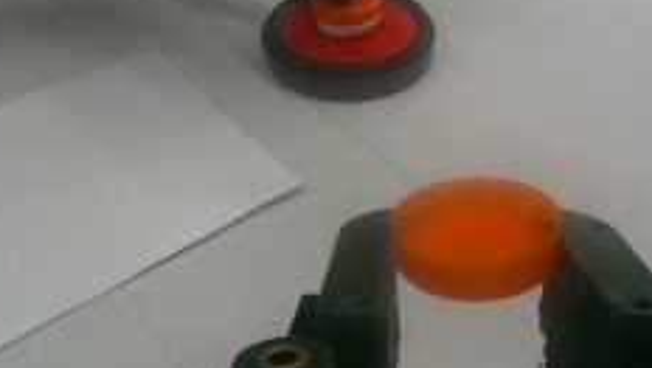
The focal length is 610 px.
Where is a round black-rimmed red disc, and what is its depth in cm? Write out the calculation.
Position in the image: (338, 68)
Edge pixels: (265, 48), (431, 42)
Size in the image = sqrt((431 - 265)^2 + (48 - 42)^2) = 166 px
Actual size ≈ 6.4 cm
Distance from the camera = focal length * actual size / size in the image = 610 * 6.4 / 166 = 23.5 cm
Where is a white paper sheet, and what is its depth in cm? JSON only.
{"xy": [7, 214], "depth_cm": 18.8}
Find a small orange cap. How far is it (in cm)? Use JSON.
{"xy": [347, 21], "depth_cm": 23.1}
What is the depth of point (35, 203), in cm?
19.2
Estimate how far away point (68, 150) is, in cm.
20.9
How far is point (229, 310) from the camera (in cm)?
16.8
